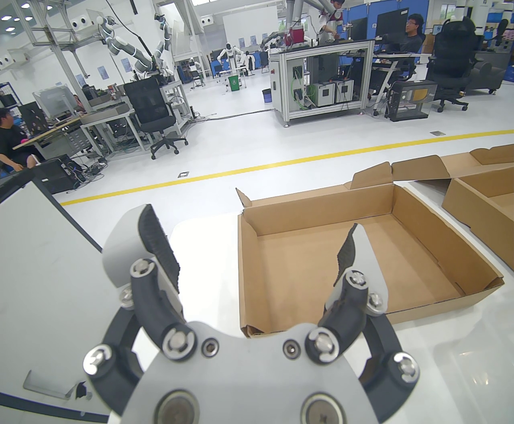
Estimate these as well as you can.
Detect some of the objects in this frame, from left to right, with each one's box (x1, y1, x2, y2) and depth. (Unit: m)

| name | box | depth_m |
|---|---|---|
| black computer tower | [33, 155, 85, 194] | 2.513 |
| black office chair | [124, 77, 188, 159] | 2.796 |
| white humanoid robot | [217, 43, 243, 70] | 5.595 |
| whiteboard | [223, 6, 279, 47] | 5.083 |
| green trash bin | [228, 75, 240, 92] | 5.442 |
| brown cardboard box | [238, 183, 503, 336] | 0.380 |
| blue trash bin | [262, 89, 272, 103] | 3.994 |
| metal workbench | [269, 39, 375, 126] | 2.470 |
| black computer monitor | [350, 17, 368, 41] | 2.623 |
| white desk | [371, 53, 432, 116] | 2.178 |
| black computer monitor | [375, 8, 409, 43] | 2.074 |

